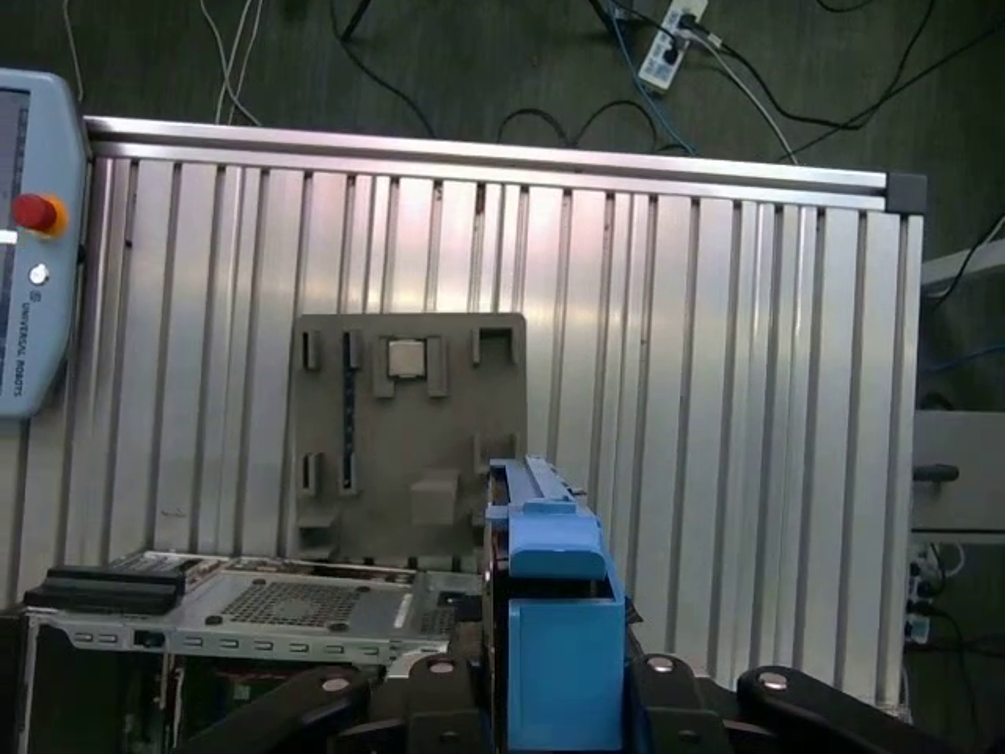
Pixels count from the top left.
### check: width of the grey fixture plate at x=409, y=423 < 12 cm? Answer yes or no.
no

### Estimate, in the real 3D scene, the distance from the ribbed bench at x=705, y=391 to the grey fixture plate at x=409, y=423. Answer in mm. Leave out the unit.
274

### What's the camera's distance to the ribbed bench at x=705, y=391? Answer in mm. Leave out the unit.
575

